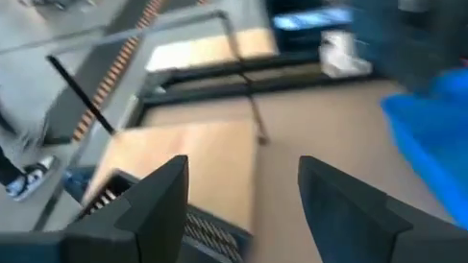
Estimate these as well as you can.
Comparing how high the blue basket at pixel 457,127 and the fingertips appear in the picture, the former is higher.
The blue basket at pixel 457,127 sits 30 cm from the gripper's fingertips.
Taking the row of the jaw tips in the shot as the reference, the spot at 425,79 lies above it.
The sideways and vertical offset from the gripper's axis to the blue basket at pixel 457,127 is 23 cm right and 6 cm down.
